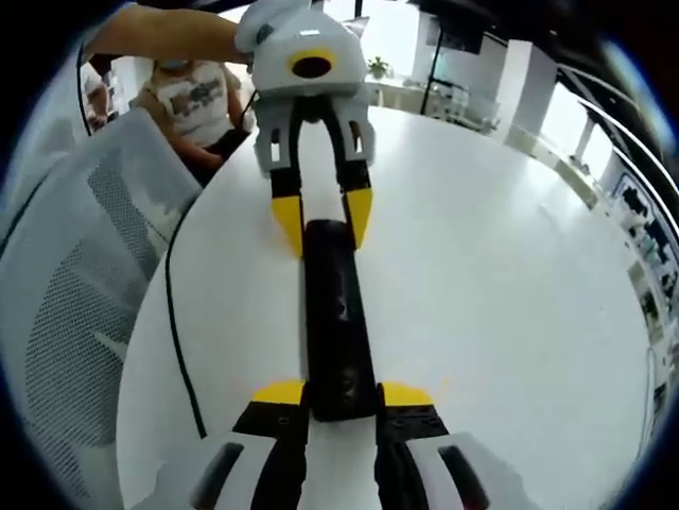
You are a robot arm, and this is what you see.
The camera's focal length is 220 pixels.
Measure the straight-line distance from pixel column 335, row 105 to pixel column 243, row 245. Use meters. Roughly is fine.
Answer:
0.15
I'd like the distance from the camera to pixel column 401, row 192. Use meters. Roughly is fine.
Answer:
0.25
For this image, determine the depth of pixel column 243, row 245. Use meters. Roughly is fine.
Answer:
0.19
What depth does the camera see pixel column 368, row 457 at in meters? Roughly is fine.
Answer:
0.11
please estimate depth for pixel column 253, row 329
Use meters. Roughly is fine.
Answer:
0.15
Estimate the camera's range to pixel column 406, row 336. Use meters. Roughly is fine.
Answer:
0.16
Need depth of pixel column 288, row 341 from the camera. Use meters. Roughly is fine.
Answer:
0.15
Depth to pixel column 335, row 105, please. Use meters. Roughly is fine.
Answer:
0.14
